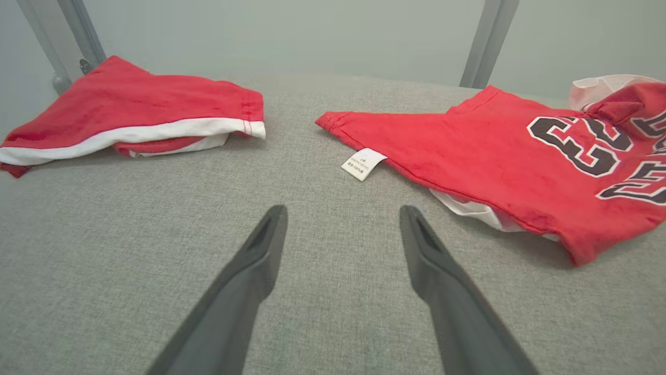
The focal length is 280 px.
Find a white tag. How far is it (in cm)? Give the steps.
Location: (364, 160)
Edge pixels: (351, 174), (375, 151)
Size in the image = √((375 - 351)² + (174 - 151)²) = 33 px
True size ≈ 2.8 cm
Depth = focal length · true size / size in the image = 280 · 2.8 / 33 = 23.8 cm
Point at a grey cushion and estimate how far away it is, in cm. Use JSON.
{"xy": [112, 236], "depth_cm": 18.0}
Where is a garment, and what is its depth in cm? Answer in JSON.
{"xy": [133, 110], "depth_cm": 22.9}
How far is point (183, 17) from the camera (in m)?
0.599
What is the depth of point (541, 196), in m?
0.192
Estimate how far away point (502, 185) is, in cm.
19.8
